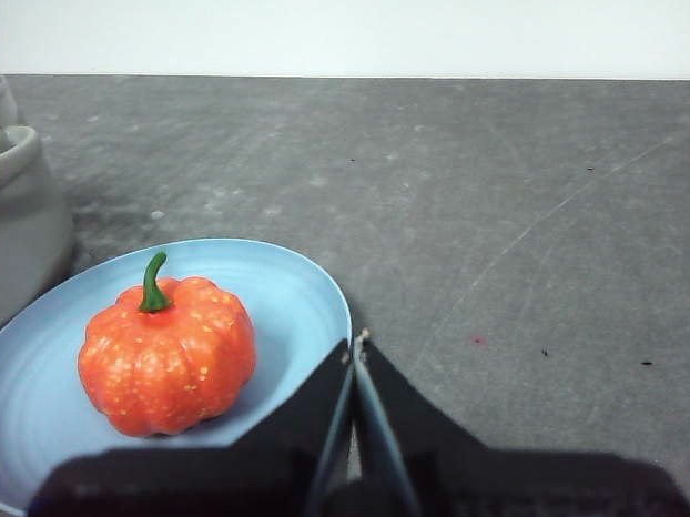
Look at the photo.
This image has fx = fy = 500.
1. Locate a blue plate and estimate the distance from the camera (cm).
(291,300), 32.5 cm
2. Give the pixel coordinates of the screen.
The camera can't see the screen from here.
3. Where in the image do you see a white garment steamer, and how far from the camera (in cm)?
The camera can't see the white garment steamer from here.
